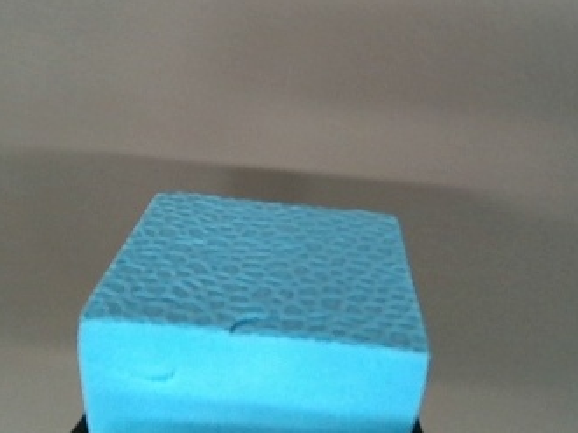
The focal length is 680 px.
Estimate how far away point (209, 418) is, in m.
0.121
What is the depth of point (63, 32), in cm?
20.1
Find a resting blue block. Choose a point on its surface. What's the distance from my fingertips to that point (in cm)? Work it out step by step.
Where the fingertips would meet: at (260, 407), depth: about 16.4 cm
Resting blue block: at (256, 354), depth: about 11.6 cm
Ahead = object depth - fingertip depth = 11.6 - 16.4 = -4.8 cm
Right of the fingertips: about 0.2 cm
Down from the fingertips: about -2.7 cm
Total distance = sqrt(ahead^2 + right^2 + down^2) = sqrt((-4.8)^2 + 0.2^2 + (-2.7)^2) = 5.5 cm
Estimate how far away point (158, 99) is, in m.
0.208
